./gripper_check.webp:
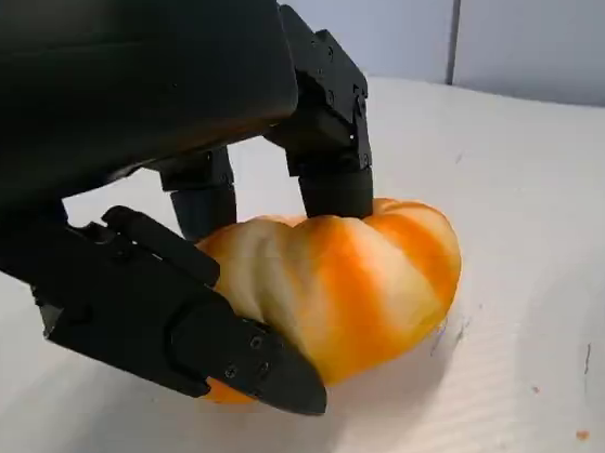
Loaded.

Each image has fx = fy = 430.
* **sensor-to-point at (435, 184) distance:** 29 centimeters
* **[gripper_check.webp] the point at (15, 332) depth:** 20 centimeters
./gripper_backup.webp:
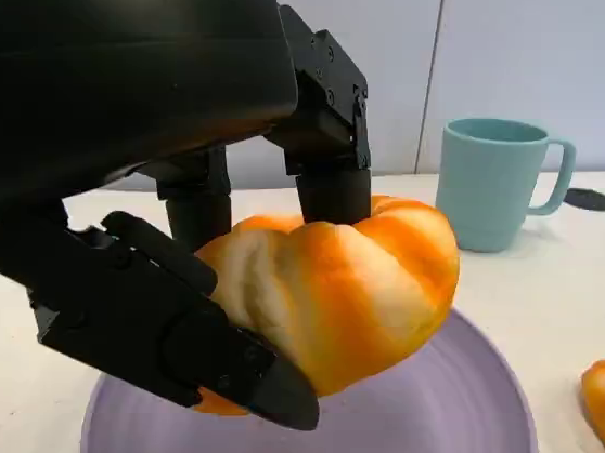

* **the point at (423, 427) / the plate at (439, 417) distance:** 1 centimeter
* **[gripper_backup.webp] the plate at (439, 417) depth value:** 21 centimeters
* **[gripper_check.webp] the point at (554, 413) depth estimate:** 15 centimeters
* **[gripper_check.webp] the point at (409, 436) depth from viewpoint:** 15 centimeters
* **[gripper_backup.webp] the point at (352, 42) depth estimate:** 42 centimeters
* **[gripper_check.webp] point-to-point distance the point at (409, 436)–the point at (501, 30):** 38 centimeters
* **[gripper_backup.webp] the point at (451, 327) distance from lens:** 25 centimeters
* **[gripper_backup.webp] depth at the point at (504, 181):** 32 centimeters
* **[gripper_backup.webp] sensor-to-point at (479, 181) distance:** 33 centimeters
